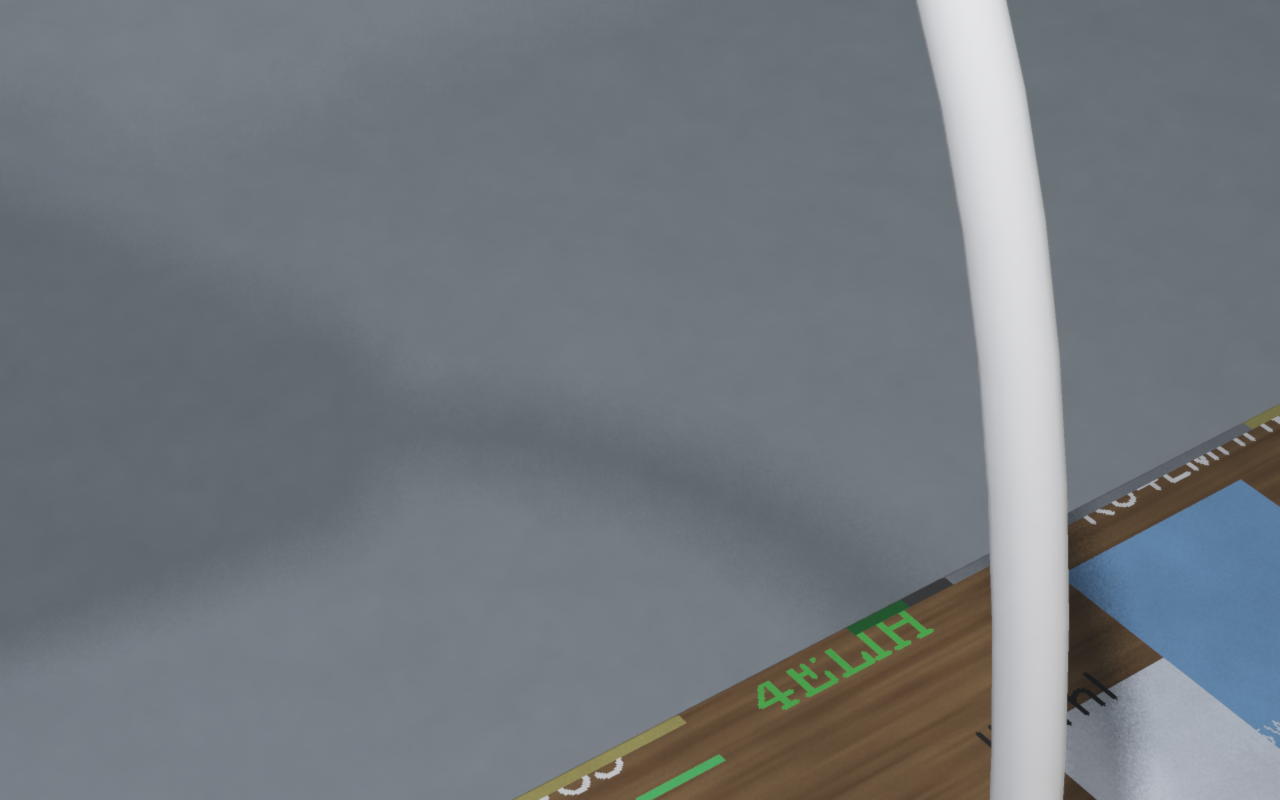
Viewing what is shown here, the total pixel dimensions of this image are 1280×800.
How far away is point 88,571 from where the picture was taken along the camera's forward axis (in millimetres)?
1581

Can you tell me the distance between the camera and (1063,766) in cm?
43.9

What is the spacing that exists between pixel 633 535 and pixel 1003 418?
1223 millimetres

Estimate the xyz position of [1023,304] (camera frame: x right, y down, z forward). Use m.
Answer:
(0.057, -0.014, 0.382)

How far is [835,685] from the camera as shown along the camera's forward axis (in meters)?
0.643

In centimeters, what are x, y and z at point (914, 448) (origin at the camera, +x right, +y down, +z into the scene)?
(17.9, 3.2, 168.4)

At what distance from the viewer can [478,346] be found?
5.795ft

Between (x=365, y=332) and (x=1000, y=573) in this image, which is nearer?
(x=1000, y=573)

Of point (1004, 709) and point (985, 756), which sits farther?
point (985, 756)

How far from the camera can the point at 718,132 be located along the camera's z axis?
6.516 feet

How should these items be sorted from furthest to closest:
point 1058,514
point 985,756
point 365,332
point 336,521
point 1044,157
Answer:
point 1044,157, point 365,332, point 336,521, point 985,756, point 1058,514

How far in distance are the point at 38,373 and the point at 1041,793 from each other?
4.546ft

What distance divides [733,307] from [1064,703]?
1.380 meters

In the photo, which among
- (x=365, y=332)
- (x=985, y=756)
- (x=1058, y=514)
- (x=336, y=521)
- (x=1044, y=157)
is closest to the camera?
(x=1058, y=514)

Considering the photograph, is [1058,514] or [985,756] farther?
[985,756]

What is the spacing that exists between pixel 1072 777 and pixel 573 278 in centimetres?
123.4

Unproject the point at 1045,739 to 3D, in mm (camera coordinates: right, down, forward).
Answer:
(68, 57, 430)

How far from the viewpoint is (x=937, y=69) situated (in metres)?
0.366

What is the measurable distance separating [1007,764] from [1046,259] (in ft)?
0.321

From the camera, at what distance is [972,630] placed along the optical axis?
2.163ft

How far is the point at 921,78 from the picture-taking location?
6.735ft

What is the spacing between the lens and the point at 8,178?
192.5 centimetres
